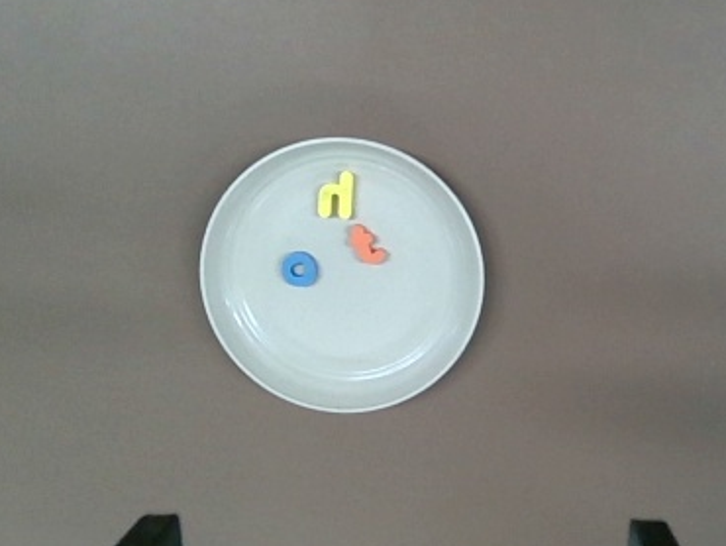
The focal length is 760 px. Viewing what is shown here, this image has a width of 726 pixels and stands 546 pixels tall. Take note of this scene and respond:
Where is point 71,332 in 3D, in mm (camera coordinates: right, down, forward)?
(-217, 45, 606)

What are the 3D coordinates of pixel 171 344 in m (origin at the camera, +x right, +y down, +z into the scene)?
(-0.142, 0.054, 0.598)

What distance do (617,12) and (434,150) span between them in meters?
0.156

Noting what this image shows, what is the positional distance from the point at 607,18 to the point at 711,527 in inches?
15.62

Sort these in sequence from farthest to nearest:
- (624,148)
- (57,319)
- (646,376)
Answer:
(57,319), (646,376), (624,148)

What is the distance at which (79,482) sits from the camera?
635 millimetres

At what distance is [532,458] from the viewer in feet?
1.897

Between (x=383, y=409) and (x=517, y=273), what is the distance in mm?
146

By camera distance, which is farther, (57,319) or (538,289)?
(57,319)

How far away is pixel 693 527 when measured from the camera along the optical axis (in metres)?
0.572

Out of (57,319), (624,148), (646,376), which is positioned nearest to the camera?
(624,148)

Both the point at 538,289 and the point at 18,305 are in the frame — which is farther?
the point at 18,305

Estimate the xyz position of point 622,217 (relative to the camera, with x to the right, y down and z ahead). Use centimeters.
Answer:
(18.7, -4.0, 52.7)

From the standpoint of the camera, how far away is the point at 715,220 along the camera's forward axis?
518mm

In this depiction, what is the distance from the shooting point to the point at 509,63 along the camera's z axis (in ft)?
1.687

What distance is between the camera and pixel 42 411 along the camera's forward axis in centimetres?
62.5

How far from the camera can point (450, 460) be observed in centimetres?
58.8

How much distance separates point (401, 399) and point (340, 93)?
0.735 feet

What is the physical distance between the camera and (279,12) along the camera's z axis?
529 mm

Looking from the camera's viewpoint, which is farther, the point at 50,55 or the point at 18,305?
the point at 18,305

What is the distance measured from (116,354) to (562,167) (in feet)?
1.188

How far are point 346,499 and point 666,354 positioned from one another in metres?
0.273

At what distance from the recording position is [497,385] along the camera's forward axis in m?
0.569
